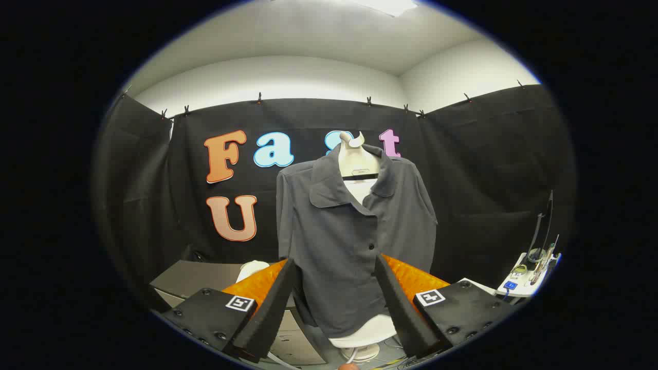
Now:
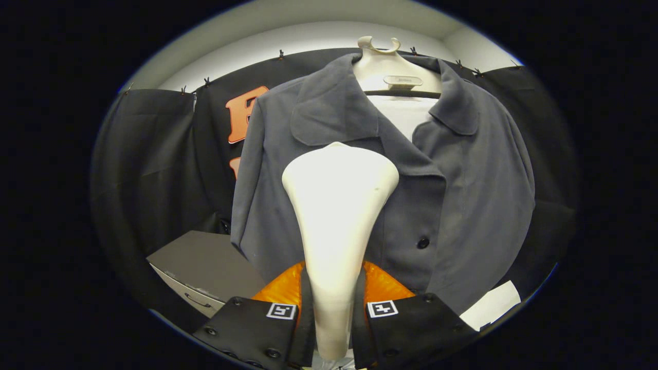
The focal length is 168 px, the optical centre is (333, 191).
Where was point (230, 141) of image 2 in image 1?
[208, 180]
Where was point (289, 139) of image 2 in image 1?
[308, 204]
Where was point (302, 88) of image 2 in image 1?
[312, 174]
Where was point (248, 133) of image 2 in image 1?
[285, 197]
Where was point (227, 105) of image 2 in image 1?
[206, 143]
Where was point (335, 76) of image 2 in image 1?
[330, 169]
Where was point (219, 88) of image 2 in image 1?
[198, 121]
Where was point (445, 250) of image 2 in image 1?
[383, 249]
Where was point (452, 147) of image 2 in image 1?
[380, 203]
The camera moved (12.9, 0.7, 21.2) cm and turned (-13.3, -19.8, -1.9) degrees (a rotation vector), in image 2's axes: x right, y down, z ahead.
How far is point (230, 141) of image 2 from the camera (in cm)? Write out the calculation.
Match in image 1: (208, 180)
Lens distortion: too large to triangulate
Estimated depth ≈ 81.0 cm
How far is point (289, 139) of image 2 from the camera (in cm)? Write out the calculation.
Match in image 1: (308, 204)
Lens distortion: too large to triangulate
Estimated depth ≈ 17.3 cm
